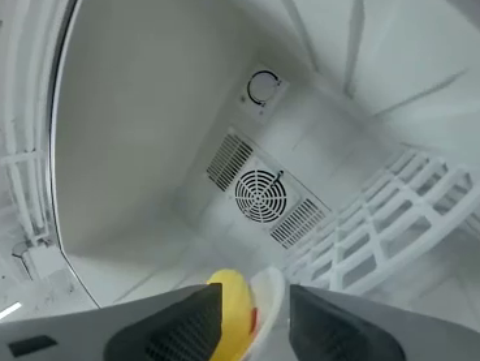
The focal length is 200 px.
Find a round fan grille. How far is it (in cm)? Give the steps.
Location: (260, 192)
Edges: (260, 170), (260, 222)
Apparent size = 222 - 170 = 52 px
Physical size ≈ 7.9 cm
Distance from the camera = focal length · physical size / apparent size = 200 · 7.9 / 52 = 30.4 cm
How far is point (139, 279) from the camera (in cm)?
25.1
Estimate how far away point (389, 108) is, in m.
0.121
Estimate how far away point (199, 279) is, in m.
0.310
